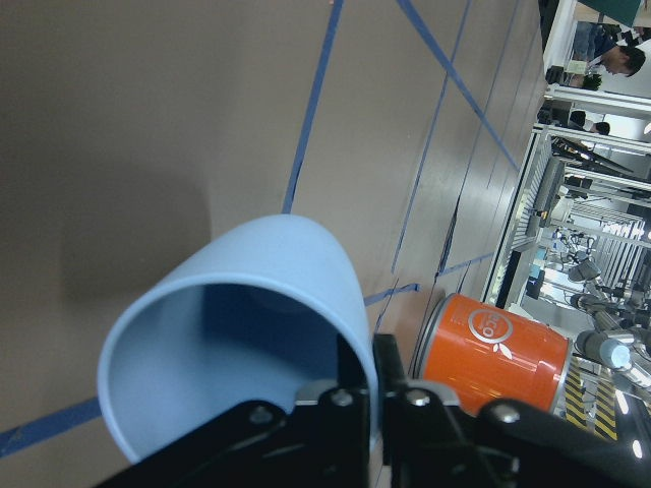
depth to point (140, 26): 6.2 inches
point (37, 154) z distance from camera: 5.5 inches
point (322, 292) distance to camera: 5.2 inches
sensor-to-point (104, 71) distance: 5.9 inches
